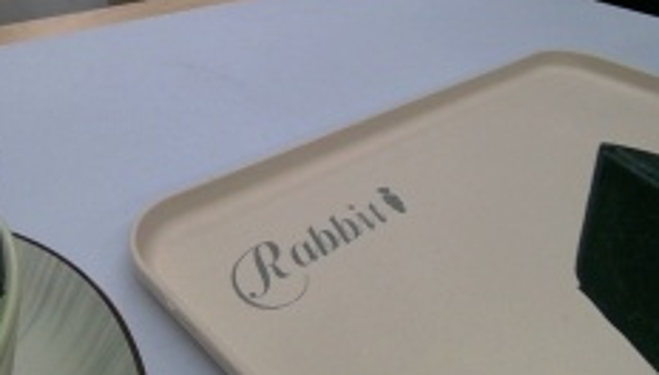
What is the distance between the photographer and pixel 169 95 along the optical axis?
355 millimetres

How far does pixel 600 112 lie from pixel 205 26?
0.276m

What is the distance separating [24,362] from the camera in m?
0.171

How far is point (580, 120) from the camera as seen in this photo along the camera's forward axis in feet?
1.304

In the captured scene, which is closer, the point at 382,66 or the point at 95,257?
the point at 95,257

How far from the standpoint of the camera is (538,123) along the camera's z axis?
38.4 cm

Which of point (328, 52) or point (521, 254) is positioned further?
point (328, 52)

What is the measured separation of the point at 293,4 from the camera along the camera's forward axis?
0.530 metres

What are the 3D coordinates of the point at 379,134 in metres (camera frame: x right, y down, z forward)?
(0.026, -0.029, 0.341)

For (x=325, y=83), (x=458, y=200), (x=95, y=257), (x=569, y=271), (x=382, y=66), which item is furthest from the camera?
(x=382, y=66)

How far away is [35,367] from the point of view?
0.170 meters

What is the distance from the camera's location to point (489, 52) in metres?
0.483

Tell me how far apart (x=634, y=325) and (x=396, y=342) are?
136 millimetres

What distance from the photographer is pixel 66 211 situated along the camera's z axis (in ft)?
0.827

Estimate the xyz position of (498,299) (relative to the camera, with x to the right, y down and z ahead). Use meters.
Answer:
(0.061, 0.041, 0.247)

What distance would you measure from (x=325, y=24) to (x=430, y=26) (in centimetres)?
8.9

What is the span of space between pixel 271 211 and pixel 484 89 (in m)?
0.201

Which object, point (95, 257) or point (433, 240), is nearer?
point (95, 257)

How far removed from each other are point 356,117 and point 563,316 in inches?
6.38

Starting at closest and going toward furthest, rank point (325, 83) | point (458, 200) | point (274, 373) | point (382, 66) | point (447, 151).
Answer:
point (274, 373) → point (458, 200) → point (447, 151) → point (325, 83) → point (382, 66)

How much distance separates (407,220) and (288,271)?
0.067 metres

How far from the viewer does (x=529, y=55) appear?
0.451 m

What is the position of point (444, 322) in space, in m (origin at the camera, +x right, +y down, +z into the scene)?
(0.039, 0.047, 0.233)
